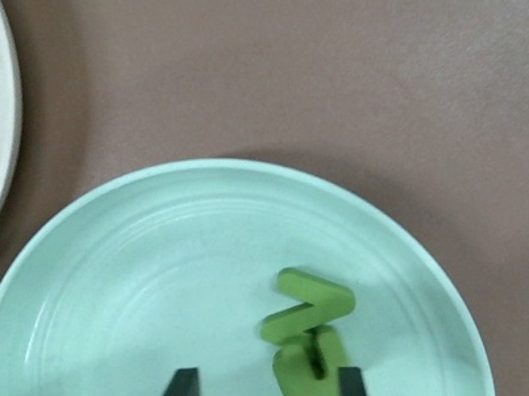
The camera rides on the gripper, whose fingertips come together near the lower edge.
**Question:** What move in the plane perpendicular to the gripper's axis makes the tool tip face the blue plate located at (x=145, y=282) head-on? Reply in plain English.
**Answer:** The horizontal and vertical correction to target the blue plate is 0.055 meters to the left and 0.021 meters up.

